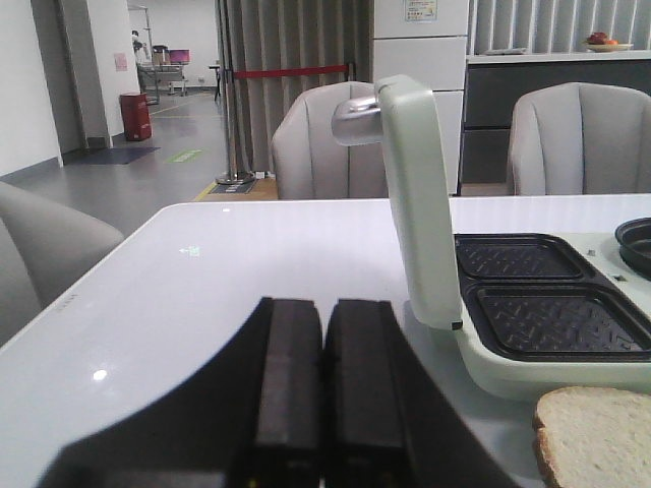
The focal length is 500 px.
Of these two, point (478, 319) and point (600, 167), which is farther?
point (600, 167)

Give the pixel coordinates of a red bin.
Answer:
[134,117]

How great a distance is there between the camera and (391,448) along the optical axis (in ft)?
0.23

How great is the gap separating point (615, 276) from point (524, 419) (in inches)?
7.03

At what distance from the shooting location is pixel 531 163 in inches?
50.51

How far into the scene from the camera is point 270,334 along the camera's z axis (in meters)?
0.10

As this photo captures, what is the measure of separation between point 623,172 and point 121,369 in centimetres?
133.2

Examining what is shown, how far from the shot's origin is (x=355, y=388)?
8.3cm

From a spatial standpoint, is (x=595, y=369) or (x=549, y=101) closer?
(x=595, y=369)

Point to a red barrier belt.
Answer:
(291, 71)

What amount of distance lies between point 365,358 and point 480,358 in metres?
0.29

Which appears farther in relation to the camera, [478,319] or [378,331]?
[478,319]

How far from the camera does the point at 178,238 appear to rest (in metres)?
0.77

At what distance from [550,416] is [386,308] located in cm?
26.9

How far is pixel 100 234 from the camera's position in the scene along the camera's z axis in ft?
2.49

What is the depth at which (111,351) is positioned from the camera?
0.49m

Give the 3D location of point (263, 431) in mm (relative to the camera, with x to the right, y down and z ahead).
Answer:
(-9, 31, 74)

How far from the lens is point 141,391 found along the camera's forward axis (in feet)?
1.40

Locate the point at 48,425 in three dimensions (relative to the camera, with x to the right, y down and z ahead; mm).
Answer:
(-215, 158, 389)
